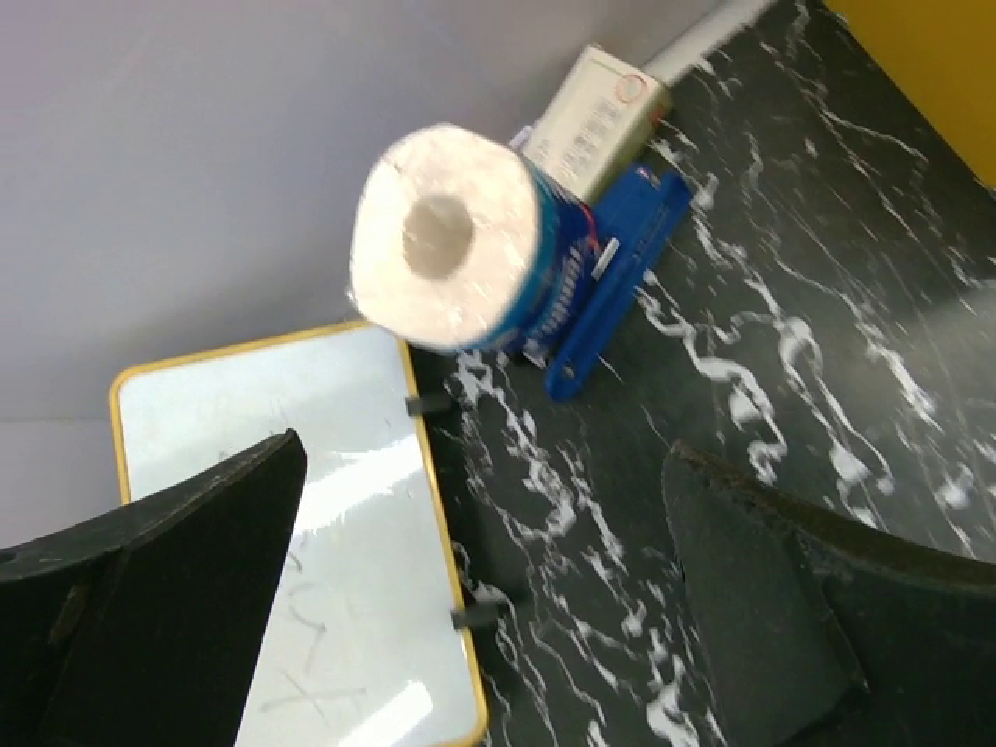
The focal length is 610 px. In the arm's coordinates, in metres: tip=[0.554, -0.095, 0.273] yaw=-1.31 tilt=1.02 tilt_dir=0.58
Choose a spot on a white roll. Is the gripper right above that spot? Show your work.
White roll: pixel (447, 229)
Going straight down, the gripper lands at: (677, 435)
Offset right in the picture ≈ -0.081 m
Offset up in the picture ≈ 0.100 m
Picture right, in the arm's axes = (cos(yaw), sin(yaw)) = (cos(-1.31), sin(-1.31)) = (0.258, -0.966)
Picture up, in the arm's axes = (-sin(yaw), cos(yaw)) = (0.966, 0.258)
Move = offset right · picture right + offset up · picture up = -0.081 · (0.258, -0.966) + 0.100 · (0.966, 0.258) = (0.076, 0.104) m
New position = tip + move = (0.554, -0.095) + (0.076, 0.104) = (0.630, 0.009) m
Length of the move = √(0.076² + 0.104²) = 0.129 m
Lined up (within 0.02 m)? 0.129 ≥ 0.02, so no
